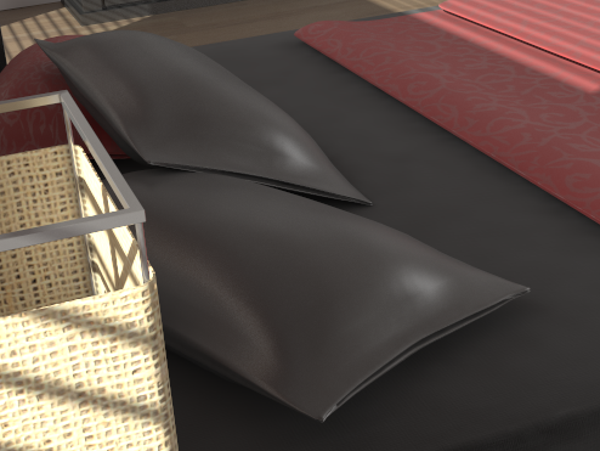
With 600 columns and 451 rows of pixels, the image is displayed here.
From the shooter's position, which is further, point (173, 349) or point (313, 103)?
point (313, 103)

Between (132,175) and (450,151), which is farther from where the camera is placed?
(450,151)

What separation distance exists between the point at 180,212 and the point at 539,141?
0.75 m

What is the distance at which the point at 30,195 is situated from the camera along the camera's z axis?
57 centimetres

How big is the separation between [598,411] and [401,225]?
1.80 feet

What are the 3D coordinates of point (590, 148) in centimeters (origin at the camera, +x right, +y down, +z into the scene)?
(49, -13, 186)

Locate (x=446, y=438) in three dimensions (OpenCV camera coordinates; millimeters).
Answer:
(160, 233, 1202)

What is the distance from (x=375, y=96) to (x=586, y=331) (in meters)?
1.03

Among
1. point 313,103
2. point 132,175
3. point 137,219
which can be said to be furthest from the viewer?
point 313,103

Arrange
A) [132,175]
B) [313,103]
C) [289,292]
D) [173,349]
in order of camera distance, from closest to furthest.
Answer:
[289,292]
[173,349]
[132,175]
[313,103]

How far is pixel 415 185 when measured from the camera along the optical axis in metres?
1.86

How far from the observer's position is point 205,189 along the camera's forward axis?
1520mm

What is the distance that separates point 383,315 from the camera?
1.29 meters

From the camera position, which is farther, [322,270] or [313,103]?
[313,103]

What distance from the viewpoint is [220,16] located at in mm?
4420

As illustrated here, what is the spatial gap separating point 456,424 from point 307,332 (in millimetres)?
194

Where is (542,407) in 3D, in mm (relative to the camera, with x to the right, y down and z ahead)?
(273, 206, 1244)

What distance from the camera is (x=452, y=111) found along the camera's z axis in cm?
208

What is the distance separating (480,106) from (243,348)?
3.30 ft

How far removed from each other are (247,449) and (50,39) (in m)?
1.43

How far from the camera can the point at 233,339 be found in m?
1.25

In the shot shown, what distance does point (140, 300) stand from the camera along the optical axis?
41 cm

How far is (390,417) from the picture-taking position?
1244mm
